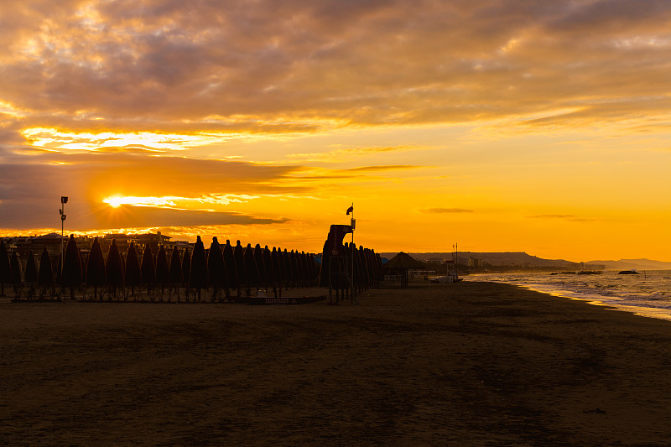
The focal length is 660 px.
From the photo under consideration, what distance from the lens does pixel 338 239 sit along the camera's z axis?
37500 millimetres

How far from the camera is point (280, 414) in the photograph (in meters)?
9.26

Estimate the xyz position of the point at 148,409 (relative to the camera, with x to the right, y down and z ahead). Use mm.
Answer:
(-2703, 2685, 9453)

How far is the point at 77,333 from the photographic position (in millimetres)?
19000

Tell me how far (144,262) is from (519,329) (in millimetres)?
28288

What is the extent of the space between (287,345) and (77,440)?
32.1 ft

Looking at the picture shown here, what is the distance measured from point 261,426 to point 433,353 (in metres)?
8.04

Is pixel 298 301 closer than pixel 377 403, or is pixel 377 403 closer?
pixel 377 403

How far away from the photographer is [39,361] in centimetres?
1375

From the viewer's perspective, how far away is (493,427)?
866 centimetres

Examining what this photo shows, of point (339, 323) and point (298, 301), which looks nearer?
point (339, 323)

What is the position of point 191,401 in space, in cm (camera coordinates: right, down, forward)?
(-221, 274, 1009)

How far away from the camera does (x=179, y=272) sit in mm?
43438

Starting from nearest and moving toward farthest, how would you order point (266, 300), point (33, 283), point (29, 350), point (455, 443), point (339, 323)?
point (455, 443) < point (29, 350) < point (339, 323) < point (266, 300) < point (33, 283)

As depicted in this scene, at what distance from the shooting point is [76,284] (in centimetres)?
3859

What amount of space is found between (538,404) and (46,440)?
7040 millimetres

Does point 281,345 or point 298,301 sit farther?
point 298,301

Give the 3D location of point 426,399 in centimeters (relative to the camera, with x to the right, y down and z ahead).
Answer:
(145, 281, 1046)

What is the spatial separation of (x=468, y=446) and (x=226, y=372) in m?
6.31

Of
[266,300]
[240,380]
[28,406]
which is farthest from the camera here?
[266,300]

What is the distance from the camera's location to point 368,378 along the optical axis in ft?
40.4

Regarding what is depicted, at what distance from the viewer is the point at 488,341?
18.7 m

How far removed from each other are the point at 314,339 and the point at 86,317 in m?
11.2
